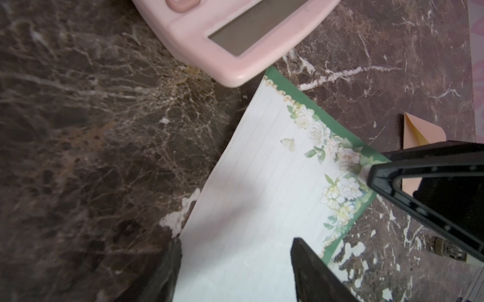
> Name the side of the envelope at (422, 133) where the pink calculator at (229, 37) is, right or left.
left
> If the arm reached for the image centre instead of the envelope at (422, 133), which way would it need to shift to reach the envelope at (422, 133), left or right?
right
